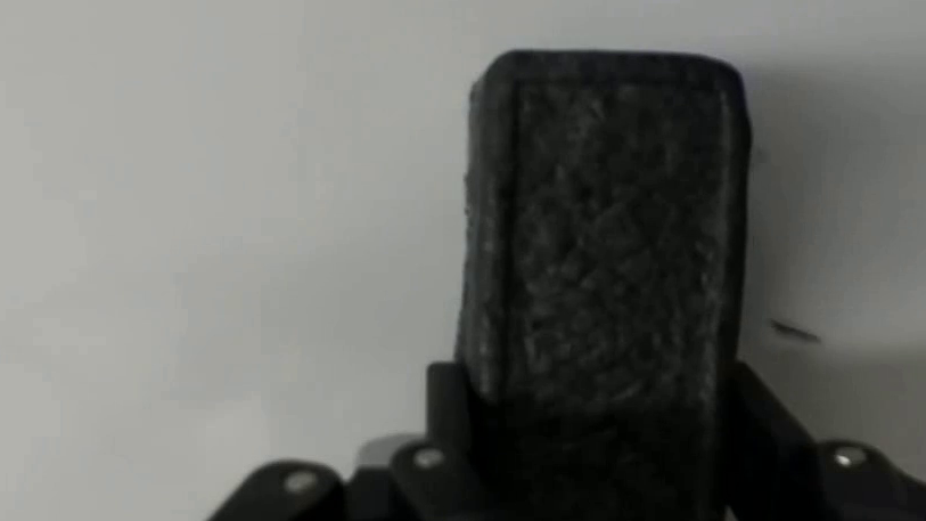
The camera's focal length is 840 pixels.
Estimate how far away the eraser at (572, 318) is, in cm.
14.8
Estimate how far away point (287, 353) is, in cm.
19.3
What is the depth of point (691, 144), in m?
0.143
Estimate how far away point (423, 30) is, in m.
0.186
